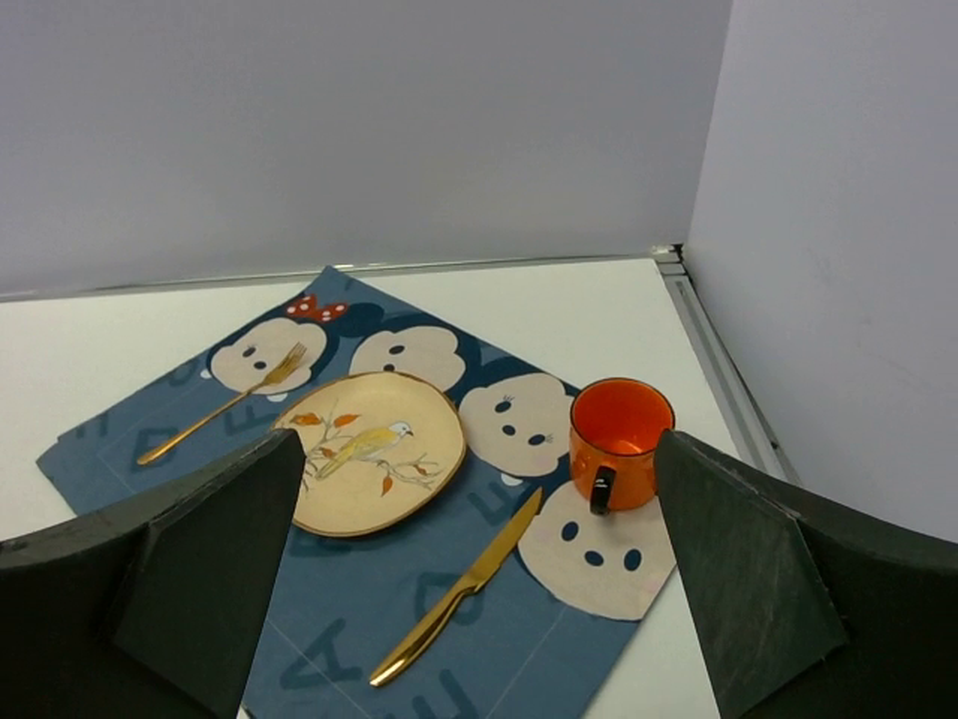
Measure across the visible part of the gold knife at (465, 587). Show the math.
Actual size ~ 20.0 cm
Opposite edges: (377, 686), (542, 502)
Size in pixels = sqrt((542 - 377)**2 + (686 - 502)**2) = 247 px
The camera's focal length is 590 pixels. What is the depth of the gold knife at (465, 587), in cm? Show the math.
Distance from the camera = focal length * actual size / size in pixels = 590 * 20.0 / 247 = 47.8 cm
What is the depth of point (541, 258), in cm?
86.3
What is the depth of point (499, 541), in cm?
50.6
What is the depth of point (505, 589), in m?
0.48
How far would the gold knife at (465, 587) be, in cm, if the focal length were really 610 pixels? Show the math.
Distance from the camera = focal length * actual size / size in pixels = 610 * 20.0 / 247 = 49.4 cm
